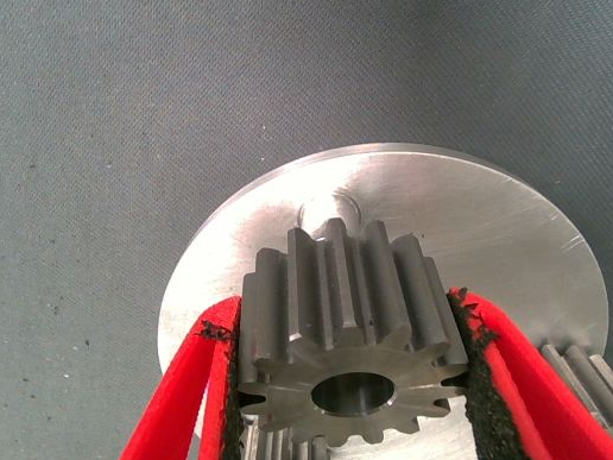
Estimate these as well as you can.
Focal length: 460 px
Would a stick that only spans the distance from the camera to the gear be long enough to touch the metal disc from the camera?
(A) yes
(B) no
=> B
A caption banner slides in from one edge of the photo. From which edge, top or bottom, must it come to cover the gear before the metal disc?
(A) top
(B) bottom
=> B
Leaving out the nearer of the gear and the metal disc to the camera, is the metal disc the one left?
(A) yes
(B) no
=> A
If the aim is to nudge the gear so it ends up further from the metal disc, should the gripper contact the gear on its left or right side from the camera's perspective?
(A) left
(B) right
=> B
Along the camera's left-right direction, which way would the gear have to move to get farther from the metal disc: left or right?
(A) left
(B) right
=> A
